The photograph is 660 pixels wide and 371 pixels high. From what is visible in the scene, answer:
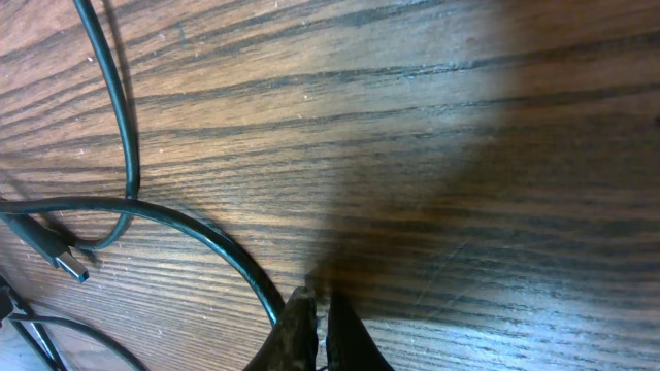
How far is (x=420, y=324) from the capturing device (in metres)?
0.087

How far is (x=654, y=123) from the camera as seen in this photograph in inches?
1.94

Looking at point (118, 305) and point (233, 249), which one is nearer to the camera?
point (233, 249)

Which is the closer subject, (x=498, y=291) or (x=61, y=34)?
(x=498, y=291)

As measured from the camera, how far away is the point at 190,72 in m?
0.081

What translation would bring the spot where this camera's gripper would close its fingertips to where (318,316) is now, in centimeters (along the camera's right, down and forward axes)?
(-0.3, 0.6, 0.8)

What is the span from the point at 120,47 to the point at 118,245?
8.6 cm

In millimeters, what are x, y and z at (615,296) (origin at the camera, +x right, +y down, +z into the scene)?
(55, 21, 63)

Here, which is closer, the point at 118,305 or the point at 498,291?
the point at 498,291

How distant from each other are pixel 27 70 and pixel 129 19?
0.188ft

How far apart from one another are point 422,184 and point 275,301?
63mm

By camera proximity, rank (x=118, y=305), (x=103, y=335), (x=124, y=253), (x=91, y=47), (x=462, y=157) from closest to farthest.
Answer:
(x=462, y=157), (x=91, y=47), (x=124, y=253), (x=118, y=305), (x=103, y=335)

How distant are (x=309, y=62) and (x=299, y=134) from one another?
16mm

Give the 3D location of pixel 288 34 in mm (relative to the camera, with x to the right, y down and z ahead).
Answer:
(-8, -30, 66)

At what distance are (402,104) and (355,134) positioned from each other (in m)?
0.012

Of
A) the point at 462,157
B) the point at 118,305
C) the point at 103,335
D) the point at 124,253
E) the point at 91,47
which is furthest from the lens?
the point at 103,335

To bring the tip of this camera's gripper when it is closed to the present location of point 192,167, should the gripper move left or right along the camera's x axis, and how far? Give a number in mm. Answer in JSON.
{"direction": "left", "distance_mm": 39}

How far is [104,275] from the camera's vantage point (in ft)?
0.515

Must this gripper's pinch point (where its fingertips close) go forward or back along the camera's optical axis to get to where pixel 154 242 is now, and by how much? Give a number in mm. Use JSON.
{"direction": "forward", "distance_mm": 30}

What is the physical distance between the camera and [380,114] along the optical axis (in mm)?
66

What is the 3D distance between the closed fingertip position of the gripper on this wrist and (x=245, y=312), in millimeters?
39

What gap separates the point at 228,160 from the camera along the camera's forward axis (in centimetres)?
8.9

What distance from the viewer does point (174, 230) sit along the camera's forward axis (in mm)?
114

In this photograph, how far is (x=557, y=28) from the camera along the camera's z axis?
1.93 inches

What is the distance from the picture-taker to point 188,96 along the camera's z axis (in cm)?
8.5

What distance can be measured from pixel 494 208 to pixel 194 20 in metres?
0.075

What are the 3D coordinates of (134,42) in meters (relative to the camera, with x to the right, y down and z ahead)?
(-0.049, -0.036, 0.084)
